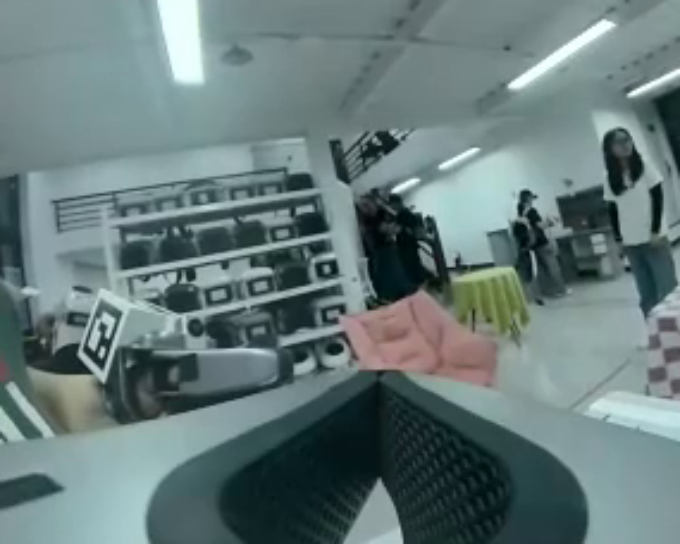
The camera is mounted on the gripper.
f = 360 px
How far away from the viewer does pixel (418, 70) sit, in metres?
3.275 m

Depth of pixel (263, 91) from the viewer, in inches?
126.6 in

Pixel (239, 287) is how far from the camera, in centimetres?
319.6 cm

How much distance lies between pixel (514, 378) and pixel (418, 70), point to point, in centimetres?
305.9 cm

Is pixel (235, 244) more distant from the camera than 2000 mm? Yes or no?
yes

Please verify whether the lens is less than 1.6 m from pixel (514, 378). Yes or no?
no

